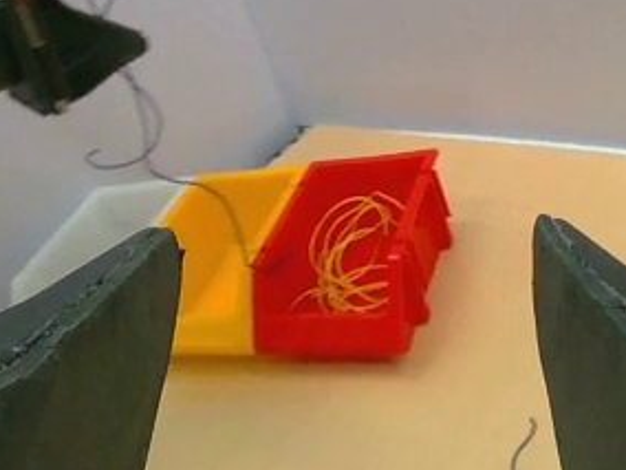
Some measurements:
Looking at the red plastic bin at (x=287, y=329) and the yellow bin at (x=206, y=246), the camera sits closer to the red plastic bin.
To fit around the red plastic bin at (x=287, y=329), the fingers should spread 140mm.
